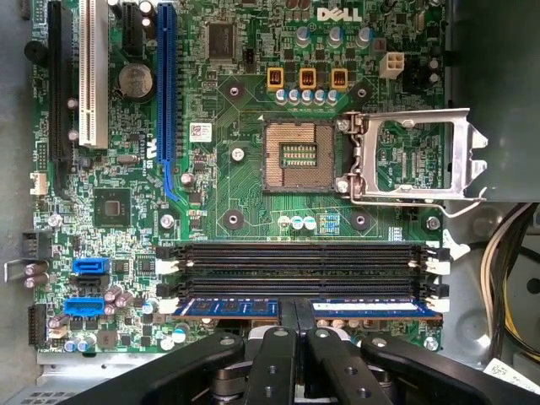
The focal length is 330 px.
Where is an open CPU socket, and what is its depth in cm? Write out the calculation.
Position in the image: (296, 156)
Edges: (263, 156), (333, 156)
Size in pixels = 333 - 263 = 70 px
Real size ≈ 4.1 cm
Depth = focal length · real size / size in pixels = 330 · 4.1 / 70 = 19.3 cm
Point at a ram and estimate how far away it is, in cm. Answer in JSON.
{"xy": [227, 306], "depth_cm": 18.3}
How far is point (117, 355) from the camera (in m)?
0.210
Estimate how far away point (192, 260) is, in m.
0.192
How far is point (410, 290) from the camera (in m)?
0.192
